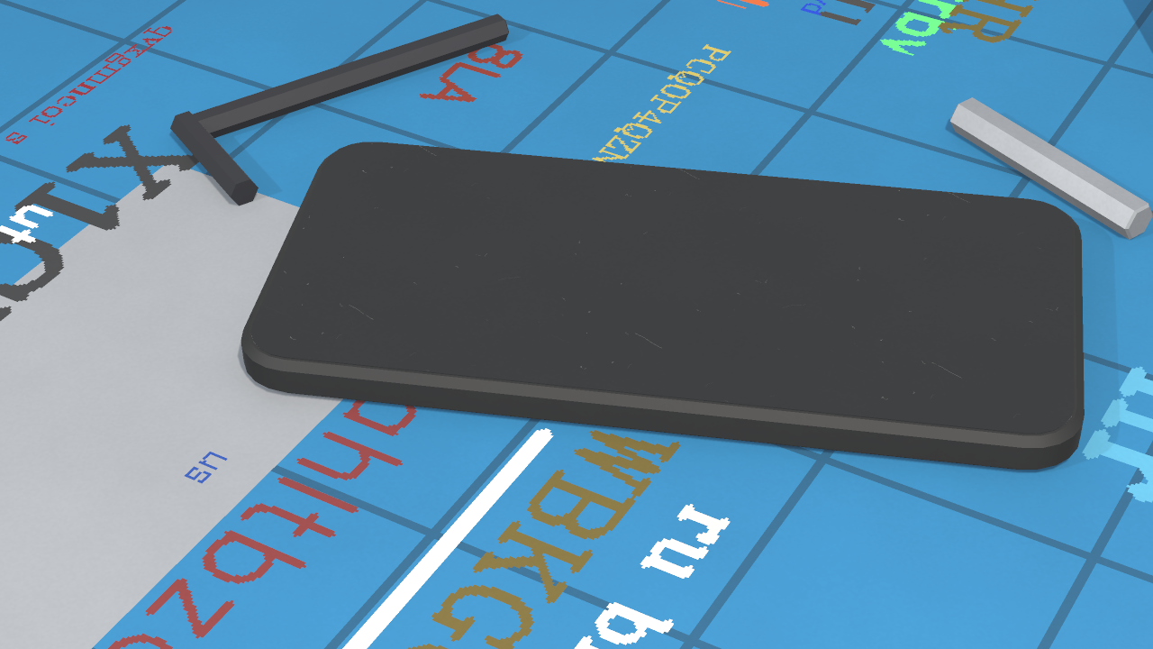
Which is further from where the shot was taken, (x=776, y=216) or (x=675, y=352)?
(x=776, y=216)

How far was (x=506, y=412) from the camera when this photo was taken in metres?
0.390

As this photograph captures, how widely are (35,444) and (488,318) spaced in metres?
0.085

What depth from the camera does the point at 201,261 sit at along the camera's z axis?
1.412 ft

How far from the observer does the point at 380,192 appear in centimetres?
43.4

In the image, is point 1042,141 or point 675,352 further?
point 1042,141

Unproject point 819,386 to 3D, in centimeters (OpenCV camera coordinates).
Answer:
(4.3, 1.1, 38.6)

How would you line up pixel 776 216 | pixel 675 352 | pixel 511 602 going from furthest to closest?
pixel 776 216 > pixel 675 352 > pixel 511 602

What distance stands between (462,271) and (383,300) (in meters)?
0.017

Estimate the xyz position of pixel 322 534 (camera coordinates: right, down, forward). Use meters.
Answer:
(-0.044, 0.036, 0.370)

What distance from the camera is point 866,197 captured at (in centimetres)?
43.0

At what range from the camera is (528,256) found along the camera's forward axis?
41.7 cm

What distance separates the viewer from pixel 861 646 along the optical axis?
0.348 metres

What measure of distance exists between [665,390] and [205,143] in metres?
0.126

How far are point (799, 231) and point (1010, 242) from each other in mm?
41

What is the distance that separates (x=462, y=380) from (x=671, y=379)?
38 mm

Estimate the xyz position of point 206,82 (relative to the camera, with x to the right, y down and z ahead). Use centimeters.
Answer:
(-8.2, -5.4, 48.2)

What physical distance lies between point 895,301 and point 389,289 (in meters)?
0.095

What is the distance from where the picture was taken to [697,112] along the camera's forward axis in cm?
47.0

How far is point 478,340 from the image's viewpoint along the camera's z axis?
0.397 metres

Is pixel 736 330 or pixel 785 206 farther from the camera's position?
pixel 785 206

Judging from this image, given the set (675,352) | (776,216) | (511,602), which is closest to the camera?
(511,602)

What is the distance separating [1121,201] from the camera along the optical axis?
0.430 m
